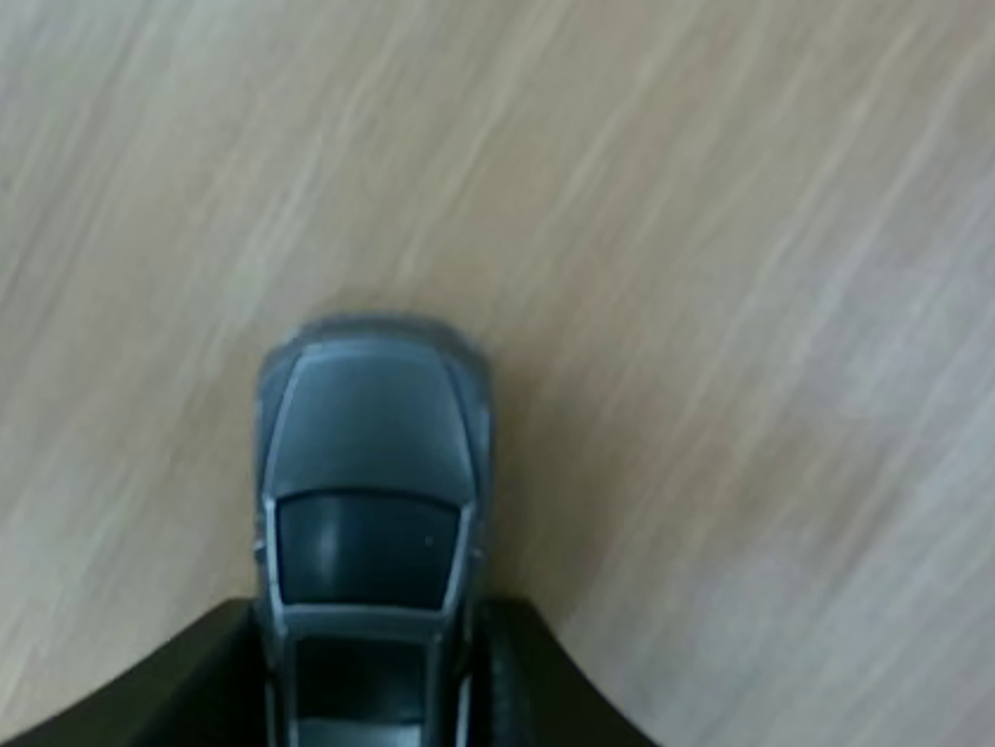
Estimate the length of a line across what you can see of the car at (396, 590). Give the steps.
Actual size ~ 2.4 cm
Endpoints: (261, 590), (483, 590)
Size in the image = 483 - 261 = 222 px
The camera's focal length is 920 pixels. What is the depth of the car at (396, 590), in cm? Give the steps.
Distance = focal length * actual size / size in the image = 920 * 2.4 / 222 = 9.9 cm
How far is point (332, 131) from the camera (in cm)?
10.5
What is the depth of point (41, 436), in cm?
11.8
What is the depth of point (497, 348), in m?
0.112
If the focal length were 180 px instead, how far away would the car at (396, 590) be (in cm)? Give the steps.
Distance = focal length * actual size / size in the image = 180 * 2.4 / 222 = 1.9 cm
